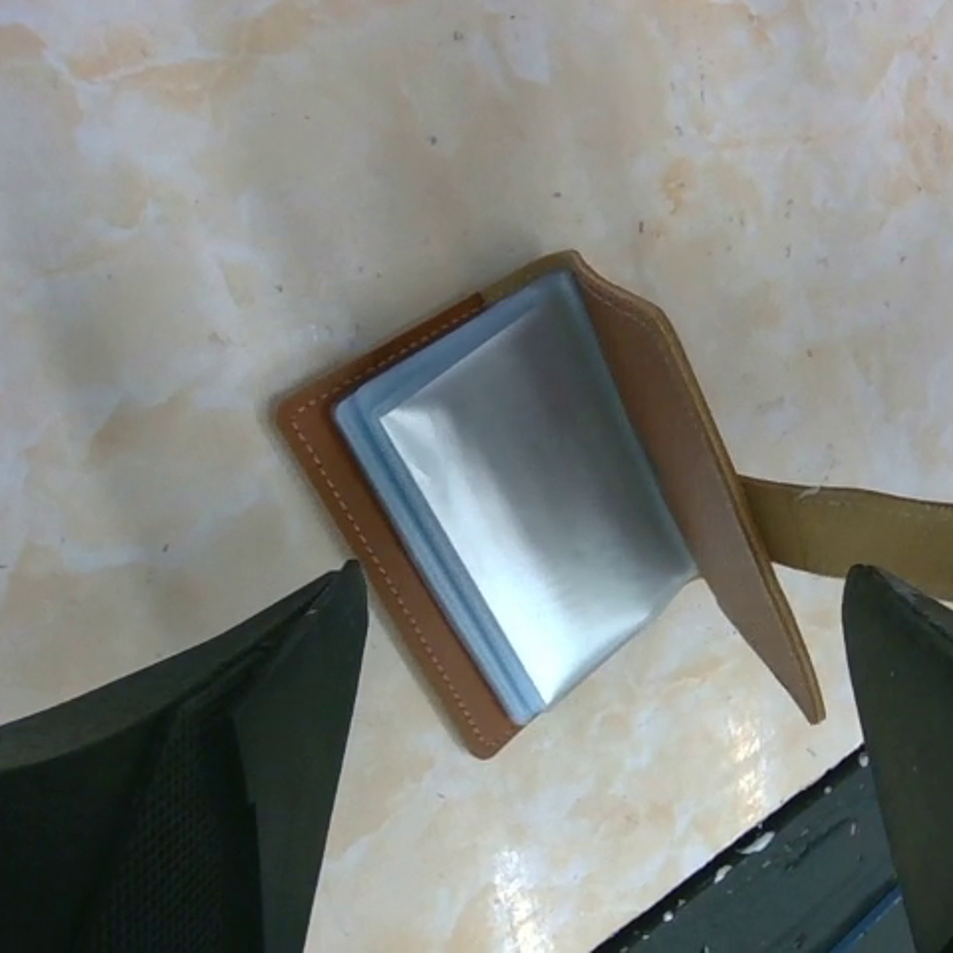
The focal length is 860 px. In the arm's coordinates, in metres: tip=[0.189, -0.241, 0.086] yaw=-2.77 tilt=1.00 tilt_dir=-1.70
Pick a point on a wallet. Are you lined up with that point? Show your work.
Wallet: at (511, 455)
Where the gripper would land if lowered vertically: (437, 550)
Gap right in the picture ~ 0.019 m
Gap up in the picture ~ 0.022 m
Picture right, in the arm's axes = (cos(yaw), sin(yaw)) = (cos(-2.77), sin(-2.77)) = (-0.932, -0.363)
Picture up, in the arm's axes = (-sin(yaw), cos(yaw)) = (0.363, -0.932)
Move = gap right * picture right + gap up * picture up = 0.019 * (-0.932, -0.363) + 0.022 * (0.363, -0.932) = (-0.010, -0.027) m
Goal = tip + move = (0.189, -0.241) + (-0.010, -0.027) = (0.179, -0.268) m
Length of the move = sqrt((-0.010)**2 + (-0.027)**2) = 0.029 m
Lined up (within 0.02 m)? 0.029 >= 0.02, so no
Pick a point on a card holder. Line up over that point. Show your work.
Card holder: at (749, 521)
Where the gripper would land if lowered vertically: (437, 550)
Gap right in the picture ~ 0.033 m
Gap up in the picture ~ 0.010 m
Picture right, in the arm's axes = (cos(yaw), sin(yaw)) = (cos(-2.77), sin(-2.77)) = (-0.932, -0.363)
Picture up, in the arm's axes = (-sin(yaw), cos(yaw)) = (0.363, -0.932)
Move = gap right * picture right + gap up * picture up = 0.033 * (-0.932, -0.363) + 0.010 * (0.363, -0.932) = (-0.027, -0.021) m
Goal = tip + move = (0.189, -0.241) + (-0.027, -0.021) = (0.162, -0.262) m
Length of the move = sqrt((-0.027)**2 + (-0.021)**2) = 0.034 m
Lined up before moving (within 0.02 m)? 0.034 >= 0.02, so no
